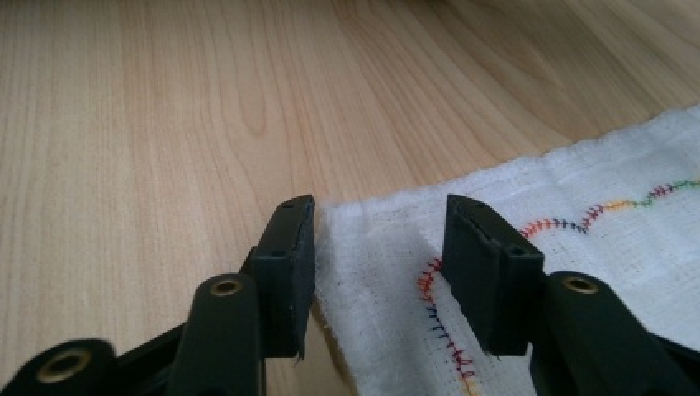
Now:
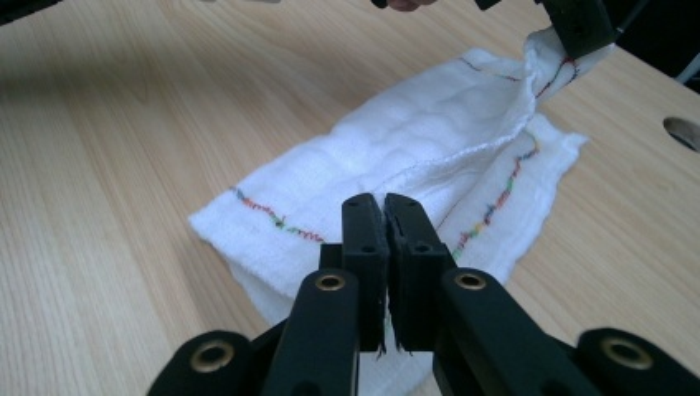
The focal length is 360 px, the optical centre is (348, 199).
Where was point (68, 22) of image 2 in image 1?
[180, 28]
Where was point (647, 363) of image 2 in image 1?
on the gripper
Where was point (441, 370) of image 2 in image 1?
on the gripper
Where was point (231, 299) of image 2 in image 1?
out of view
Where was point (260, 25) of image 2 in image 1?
[509, 71]
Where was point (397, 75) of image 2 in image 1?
out of view
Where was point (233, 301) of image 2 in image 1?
out of view
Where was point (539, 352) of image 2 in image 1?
on the gripper
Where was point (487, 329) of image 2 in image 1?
on the gripper
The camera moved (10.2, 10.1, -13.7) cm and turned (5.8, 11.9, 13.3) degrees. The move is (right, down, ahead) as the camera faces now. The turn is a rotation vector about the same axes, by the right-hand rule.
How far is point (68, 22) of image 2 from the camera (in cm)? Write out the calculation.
Match in image 1: (180, 28)
Lens distortion: small
Corrected for the turn = (180, 28) rotated by (-5.8, -11.9, -13.3) degrees = (51, 106)
Disparity in y = 106 - 22 = 84 px
Pixels from centre = 106 - 199 = -93 px
Depth = (focal length * move down - pixels from centre * move ahead) / disparity = (360 * 10.1 - (-93) * (-13.7)) / 84 = (3636 - 1274.1) / 84 = 2361.9 / 84 = 28.1 cm
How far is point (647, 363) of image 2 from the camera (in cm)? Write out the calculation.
Match in image 1: it moves with the camera, so can't triangulate
Depth ≈ 5.3 cm
